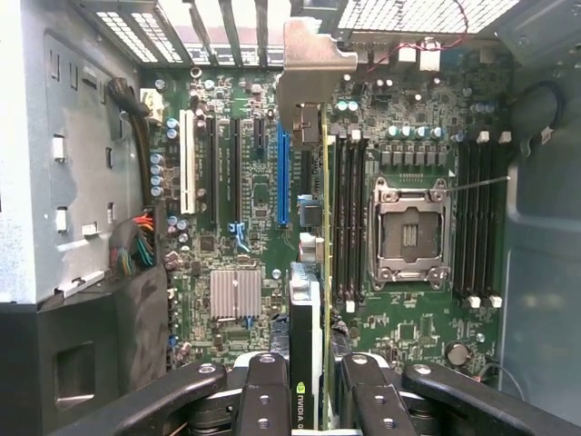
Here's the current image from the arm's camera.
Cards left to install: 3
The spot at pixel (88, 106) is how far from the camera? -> About 221 mm
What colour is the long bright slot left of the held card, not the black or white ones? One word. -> Blue
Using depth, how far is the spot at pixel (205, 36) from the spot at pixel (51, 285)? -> About 185 mm
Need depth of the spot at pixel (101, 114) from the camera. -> About 238 mm
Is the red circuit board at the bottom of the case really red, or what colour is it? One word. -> Green
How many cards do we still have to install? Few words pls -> 3 cards left
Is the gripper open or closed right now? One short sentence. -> It's closed around the card between its fingers.
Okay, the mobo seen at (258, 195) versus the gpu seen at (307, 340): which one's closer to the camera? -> The gpu
